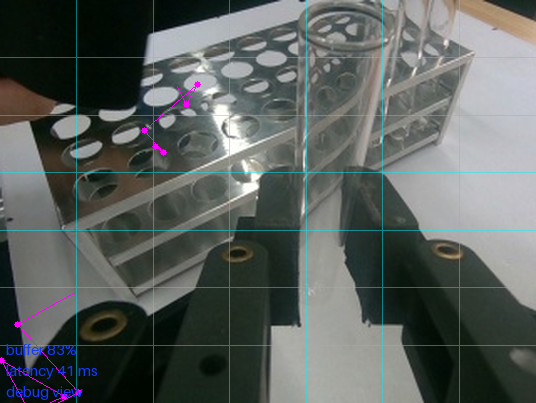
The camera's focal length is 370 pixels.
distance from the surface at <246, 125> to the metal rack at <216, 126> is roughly 15 millimetres
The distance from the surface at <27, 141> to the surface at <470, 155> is 341 millimetres.
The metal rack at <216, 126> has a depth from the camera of 181 millimetres.
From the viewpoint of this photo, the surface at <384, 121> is 224 millimetres away.
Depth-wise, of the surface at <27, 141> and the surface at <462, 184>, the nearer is the surface at <462, 184>.
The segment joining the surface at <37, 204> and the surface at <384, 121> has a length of 236 millimetres.
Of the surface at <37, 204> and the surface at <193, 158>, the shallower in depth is the surface at <193, 158>.
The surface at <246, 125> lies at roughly 181 millimetres from the camera.
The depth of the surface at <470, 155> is 260 millimetres.
